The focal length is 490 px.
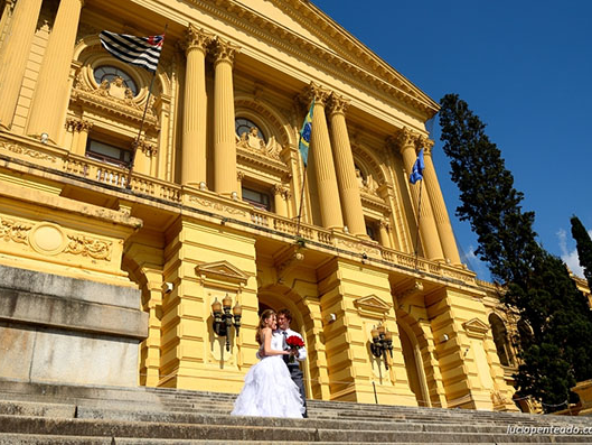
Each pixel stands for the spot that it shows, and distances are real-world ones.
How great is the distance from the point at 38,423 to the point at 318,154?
19897mm

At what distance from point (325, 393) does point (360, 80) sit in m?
17.5

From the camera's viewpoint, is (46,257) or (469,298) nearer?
(46,257)

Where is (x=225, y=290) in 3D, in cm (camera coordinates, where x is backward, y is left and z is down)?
(-1506, 216, 210)

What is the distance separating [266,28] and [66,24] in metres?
9.71

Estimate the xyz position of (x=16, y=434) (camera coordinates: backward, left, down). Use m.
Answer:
(-3.24, 1.85, 1.40)

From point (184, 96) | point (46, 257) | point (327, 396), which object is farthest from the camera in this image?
point (184, 96)

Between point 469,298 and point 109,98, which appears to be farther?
point 469,298

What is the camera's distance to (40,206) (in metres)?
6.47

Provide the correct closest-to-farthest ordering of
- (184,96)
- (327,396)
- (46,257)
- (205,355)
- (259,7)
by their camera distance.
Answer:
(46,257) < (205,355) < (327,396) < (184,96) < (259,7)

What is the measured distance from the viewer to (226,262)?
1527 cm

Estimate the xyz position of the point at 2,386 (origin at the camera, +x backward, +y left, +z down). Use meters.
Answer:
(-4.93, 2.95, 1.64)

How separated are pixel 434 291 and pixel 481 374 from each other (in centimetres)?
393

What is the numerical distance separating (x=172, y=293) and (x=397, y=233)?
14.6 meters

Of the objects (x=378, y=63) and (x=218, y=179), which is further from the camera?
(x=378, y=63)

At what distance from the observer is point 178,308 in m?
14.0

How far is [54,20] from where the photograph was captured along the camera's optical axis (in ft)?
60.1

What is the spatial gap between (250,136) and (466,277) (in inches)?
486

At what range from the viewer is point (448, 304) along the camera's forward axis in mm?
21678

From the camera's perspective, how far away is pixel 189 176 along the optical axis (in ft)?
56.4

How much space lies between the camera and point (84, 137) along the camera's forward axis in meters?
17.9

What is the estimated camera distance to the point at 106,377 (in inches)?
223

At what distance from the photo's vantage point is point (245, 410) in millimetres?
6455
